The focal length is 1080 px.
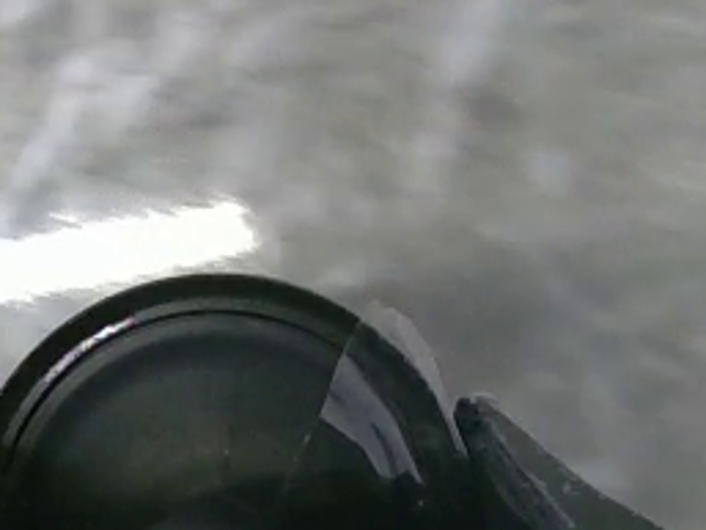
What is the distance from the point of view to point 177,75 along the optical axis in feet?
0.841

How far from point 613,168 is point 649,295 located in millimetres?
31

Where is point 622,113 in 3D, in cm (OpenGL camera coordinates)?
(6.4, 3.6, -26.2)

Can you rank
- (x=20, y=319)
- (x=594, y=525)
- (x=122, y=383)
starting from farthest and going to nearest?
(x=20, y=319), (x=122, y=383), (x=594, y=525)

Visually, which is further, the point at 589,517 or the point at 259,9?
the point at 259,9

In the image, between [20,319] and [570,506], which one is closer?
[570,506]

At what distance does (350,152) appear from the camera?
0.258m

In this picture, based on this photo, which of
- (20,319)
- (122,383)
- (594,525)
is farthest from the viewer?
(20,319)

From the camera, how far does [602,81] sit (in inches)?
10.32

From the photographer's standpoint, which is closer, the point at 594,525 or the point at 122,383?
the point at 594,525

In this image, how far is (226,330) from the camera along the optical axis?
12.4 cm

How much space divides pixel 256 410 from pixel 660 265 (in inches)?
6.51

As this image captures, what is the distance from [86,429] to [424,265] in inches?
5.83

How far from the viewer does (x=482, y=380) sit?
25.9 cm

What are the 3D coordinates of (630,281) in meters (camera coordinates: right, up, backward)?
(0.066, -0.004, -0.261)

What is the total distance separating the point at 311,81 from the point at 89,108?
54mm

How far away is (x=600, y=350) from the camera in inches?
10.26

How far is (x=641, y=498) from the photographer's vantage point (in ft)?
0.854

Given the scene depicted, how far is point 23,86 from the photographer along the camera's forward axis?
0.254 metres

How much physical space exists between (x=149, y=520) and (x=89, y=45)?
0.165 m

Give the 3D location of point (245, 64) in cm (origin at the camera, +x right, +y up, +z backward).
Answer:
(-2.6, 4.8, -25.7)

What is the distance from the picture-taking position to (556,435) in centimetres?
26.0
